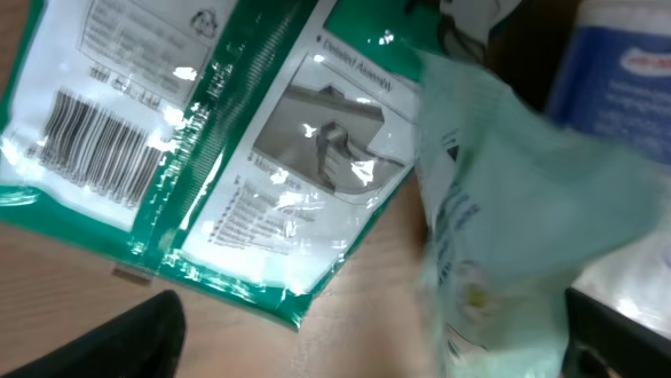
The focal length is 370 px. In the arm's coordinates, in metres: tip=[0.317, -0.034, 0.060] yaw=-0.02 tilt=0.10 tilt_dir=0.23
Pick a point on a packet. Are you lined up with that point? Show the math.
Packet: pixel (205, 128)
Where the gripper would land: (346, 214)
Error right in the image ≈ -0.047 m
Error up in the image ≈ 0.038 m
Image right, in the arm's axes = (cos(yaw), sin(yaw)) = (cos(-0.02), sin(-0.02)) = (1.000, -0.020)
Image up, in the arm's axes = (-sin(yaw), cos(yaw)) = (0.020, 1.000)
Move = error right · image right + error up · image up = -0.047 · (1.000, -0.020) + 0.038 · (0.020, 1.000) = (-0.046, 0.039) m
Goal = tip + move = (0.317, -0.034) + (-0.046, 0.039) = (0.271, 0.005) m
Distance to move = √((-0.046)² + 0.039²) = 0.060 m
Lined up (within 0.02 m)? 0.060 ≥ 0.02, so no
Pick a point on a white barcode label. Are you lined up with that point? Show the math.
White barcode label: pixel (95, 151)
Where the gripper would land: (346, 214)
Error right in the image ≈ -0.086 m
Error up in the image ≈ 0.030 m
Image right, in the arm's axes = (cos(yaw), sin(yaw)) = (cos(-0.02), sin(-0.02)) = (1.000, -0.020)
Image up, in the arm's axes = (-sin(yaw), cos(yaw)) = (0.020, 1.000)
Move = error right · image right + error up · image up = -0.086 · (1.000, -0.020) + 0.030 · (0.020, 1.000) = (-0.085, 0.032) m
Goal = tip + move = (0.317, -0.034) + (-0.085, 0.032) = (0.232, -0.002) m
Distance to move = √((-0.085)² + 0.032²) = 0.091 m
Lined up (within 0.02 m)? 0.091 ≥ 0.02, so no
